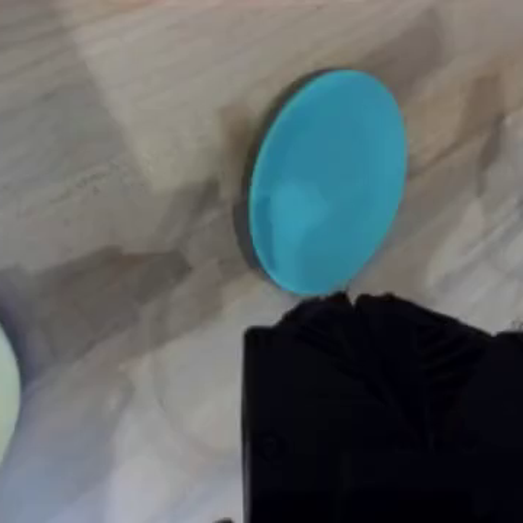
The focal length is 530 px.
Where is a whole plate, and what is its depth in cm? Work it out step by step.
Location: (330, 166)
Edge pixels: (288, 290), (366, 74)
Size in the image = √((366 - 288)² + (290 - 74)²) = 230 px
Physical size ≈ 11.4 cm
Depth = focal length × physical size / size in the image = 530 × 11.4 / 230 = 26.3 cm
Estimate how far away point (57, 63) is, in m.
0.18
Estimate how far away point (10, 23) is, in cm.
16.9
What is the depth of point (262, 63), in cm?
23.2
